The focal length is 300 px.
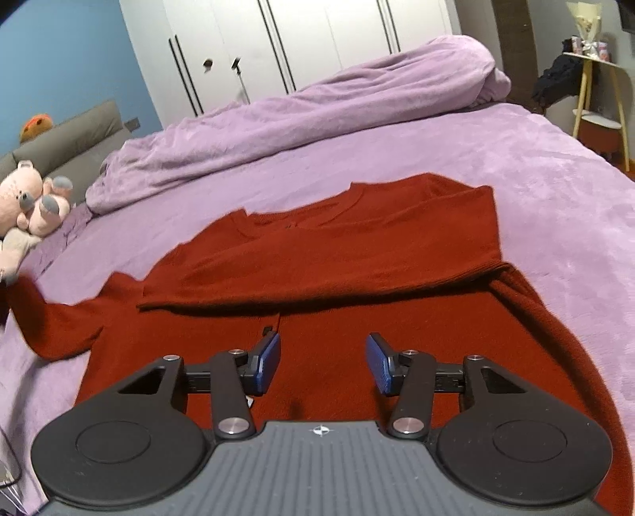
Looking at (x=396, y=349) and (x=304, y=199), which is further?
(x=304, y=199)

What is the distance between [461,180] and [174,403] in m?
0.407

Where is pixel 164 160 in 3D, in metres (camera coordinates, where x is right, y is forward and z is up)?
(-0.515, 0.832, 0.358)

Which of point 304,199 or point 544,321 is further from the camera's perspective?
point 304,199

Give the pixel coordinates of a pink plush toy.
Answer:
(28,203)

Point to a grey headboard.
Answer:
[68,135]

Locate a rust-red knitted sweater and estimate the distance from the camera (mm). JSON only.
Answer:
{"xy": [357, 254], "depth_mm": 292}

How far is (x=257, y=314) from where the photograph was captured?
0.850ft

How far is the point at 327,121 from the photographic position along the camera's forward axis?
2.192ft

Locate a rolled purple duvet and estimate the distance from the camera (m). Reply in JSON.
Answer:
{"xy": [298, 119], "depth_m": 0.693}

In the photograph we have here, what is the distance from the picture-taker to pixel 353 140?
0.625 meters

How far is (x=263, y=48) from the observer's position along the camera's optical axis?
5.469 ft

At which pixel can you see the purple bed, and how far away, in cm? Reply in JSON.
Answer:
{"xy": [556, 179], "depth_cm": 30.2}

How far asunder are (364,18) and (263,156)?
5.373 feet

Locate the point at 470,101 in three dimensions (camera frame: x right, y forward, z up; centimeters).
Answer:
(40.7, 63.8, 45.8)

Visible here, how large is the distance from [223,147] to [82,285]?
1.693ft

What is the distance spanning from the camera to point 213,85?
1881 mm

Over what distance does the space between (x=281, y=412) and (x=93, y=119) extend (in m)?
1.987

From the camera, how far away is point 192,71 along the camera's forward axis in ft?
5.892

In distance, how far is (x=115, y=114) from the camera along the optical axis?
1.403 metres

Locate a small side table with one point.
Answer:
(595, 79)

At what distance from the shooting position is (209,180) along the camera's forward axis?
71.8 cm

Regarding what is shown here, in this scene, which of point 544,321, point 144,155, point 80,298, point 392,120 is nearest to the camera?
point 544,321
